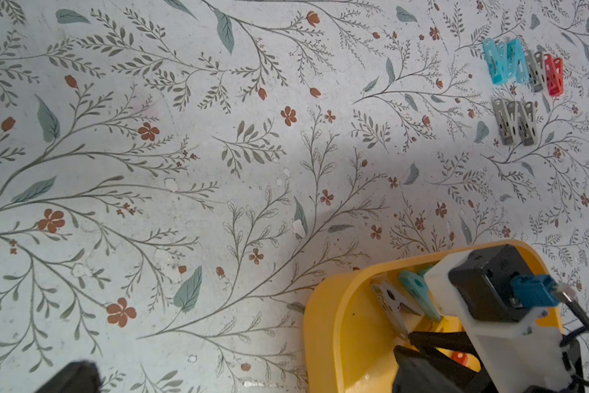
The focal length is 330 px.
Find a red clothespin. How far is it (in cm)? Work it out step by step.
Pixel: (554, 62)
Endpoints: (553, 57), (556, 96)
Size in the image = √((556 − 553)² + (96 − 57)²) = 39 px
Actual size ≈ 5.6 cm
Depth = focal length × actual size / size in the image = 330 × 5.6 / 39 = 47.4 cm
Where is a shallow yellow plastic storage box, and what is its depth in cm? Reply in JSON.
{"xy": [352, 340], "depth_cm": 29.6}
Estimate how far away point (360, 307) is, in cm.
30.4
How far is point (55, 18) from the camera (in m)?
0.25
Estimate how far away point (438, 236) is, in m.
0.35
